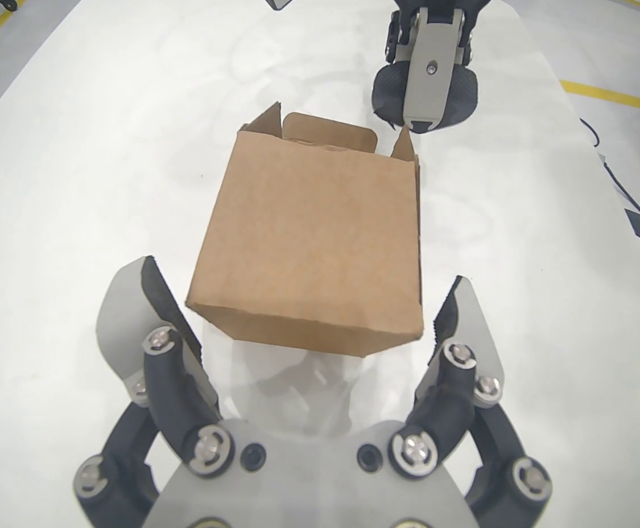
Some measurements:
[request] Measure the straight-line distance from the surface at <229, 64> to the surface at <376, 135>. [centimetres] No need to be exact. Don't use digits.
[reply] sixteen centimetres
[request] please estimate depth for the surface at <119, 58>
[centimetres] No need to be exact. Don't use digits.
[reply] twenty-five centimetres
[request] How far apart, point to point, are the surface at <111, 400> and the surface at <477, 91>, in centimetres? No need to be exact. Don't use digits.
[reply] twenty-six centimetres
